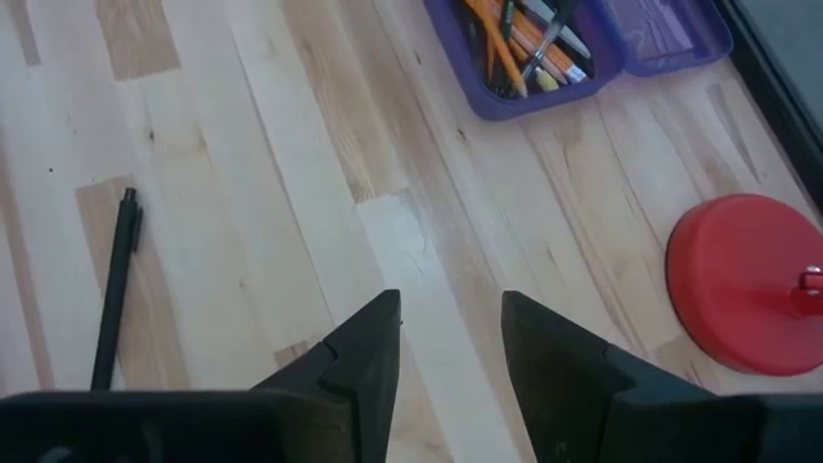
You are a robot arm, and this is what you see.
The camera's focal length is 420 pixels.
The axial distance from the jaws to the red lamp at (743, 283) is 19.3 centimetres.
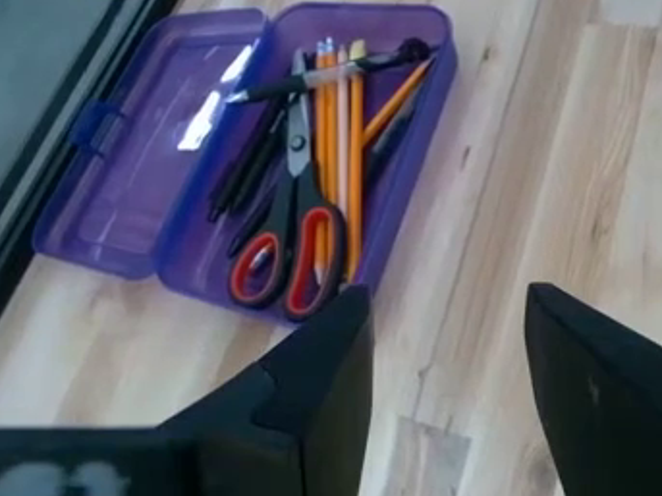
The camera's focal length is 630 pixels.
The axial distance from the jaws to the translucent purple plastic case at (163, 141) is 36.3 centimetres.
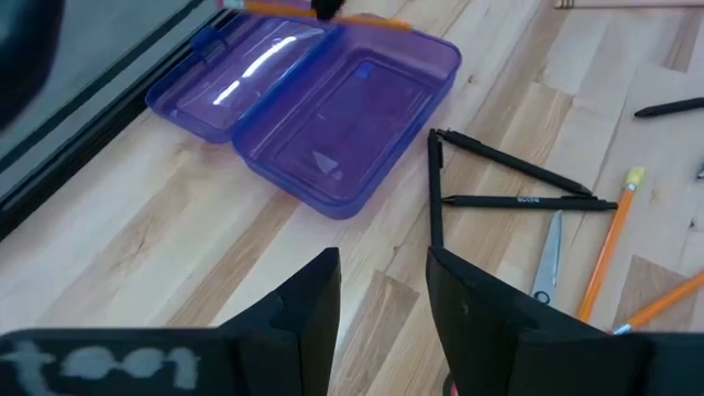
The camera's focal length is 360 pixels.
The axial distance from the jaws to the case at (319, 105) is 29.2 centimetres.
